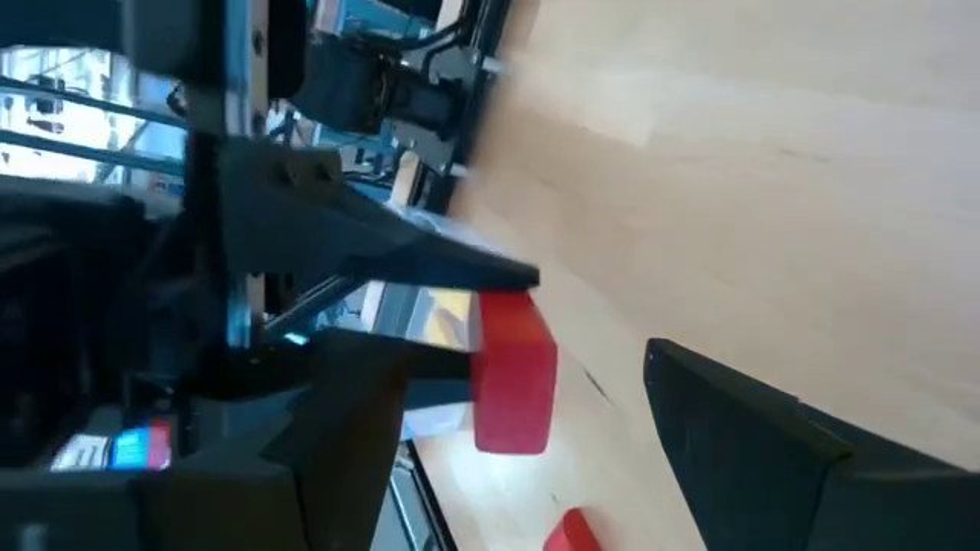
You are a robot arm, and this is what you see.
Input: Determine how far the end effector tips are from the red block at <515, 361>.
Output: About 0.006 metres.
